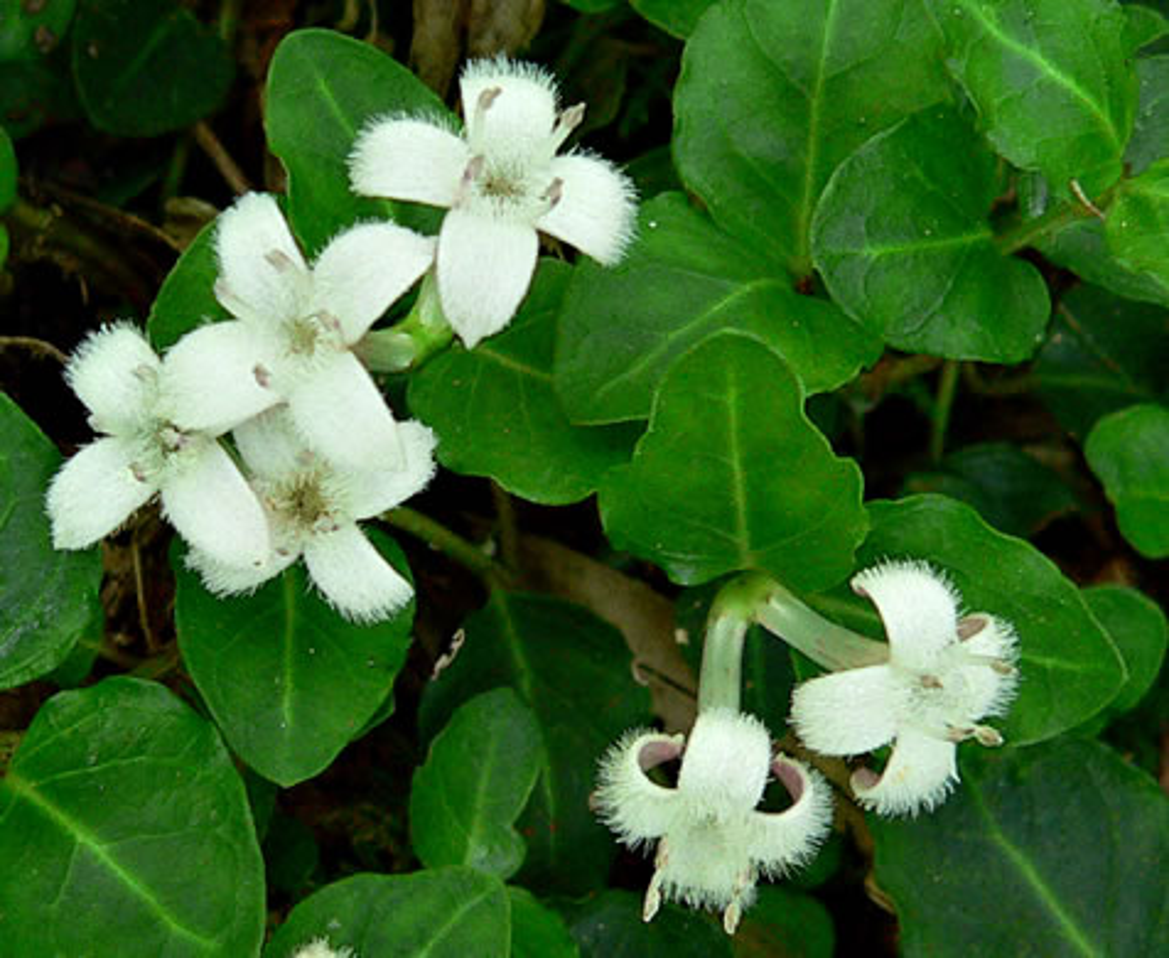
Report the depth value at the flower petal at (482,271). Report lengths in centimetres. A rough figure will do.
Close to 10 centimetres.
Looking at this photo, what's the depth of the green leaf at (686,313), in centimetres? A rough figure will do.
Close to 11 centimetres.
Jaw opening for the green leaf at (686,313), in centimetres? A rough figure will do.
About 1 centimetre.
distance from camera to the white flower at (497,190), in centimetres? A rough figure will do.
The camera is 10 centimetres from the white flower at (497,190).
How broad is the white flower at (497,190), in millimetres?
Close to 12 millimetres.
